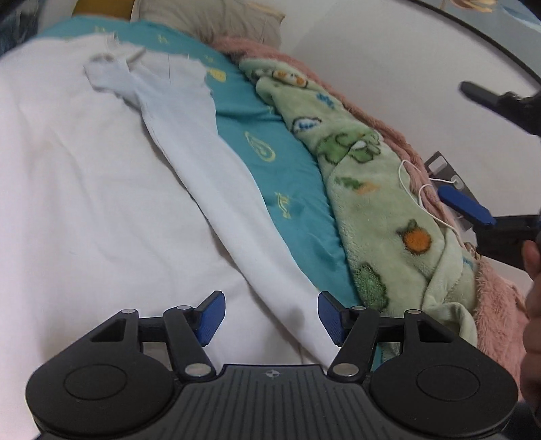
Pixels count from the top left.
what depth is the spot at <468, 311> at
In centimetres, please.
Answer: That's 26.6 centimetres.
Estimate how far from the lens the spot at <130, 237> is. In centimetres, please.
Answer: 14.8 centimetres from the camera.
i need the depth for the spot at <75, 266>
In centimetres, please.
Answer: About 11.2 centimetres from the camera.
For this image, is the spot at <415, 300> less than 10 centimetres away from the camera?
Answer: No.
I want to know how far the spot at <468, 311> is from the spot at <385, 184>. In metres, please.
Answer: Straight line: 0.269 metres.
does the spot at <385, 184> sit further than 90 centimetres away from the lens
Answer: No.
